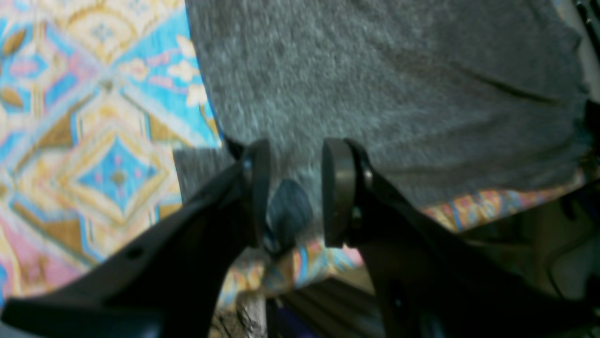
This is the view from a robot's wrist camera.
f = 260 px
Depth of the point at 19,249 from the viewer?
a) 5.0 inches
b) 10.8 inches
a)
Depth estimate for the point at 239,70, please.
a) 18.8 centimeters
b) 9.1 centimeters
a)
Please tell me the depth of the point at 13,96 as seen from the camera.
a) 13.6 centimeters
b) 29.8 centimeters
a)
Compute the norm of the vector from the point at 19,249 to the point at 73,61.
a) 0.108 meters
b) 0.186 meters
a)
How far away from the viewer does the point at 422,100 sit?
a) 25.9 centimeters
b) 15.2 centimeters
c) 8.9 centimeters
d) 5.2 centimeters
a)
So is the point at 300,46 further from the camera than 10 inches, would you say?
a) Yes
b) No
b)
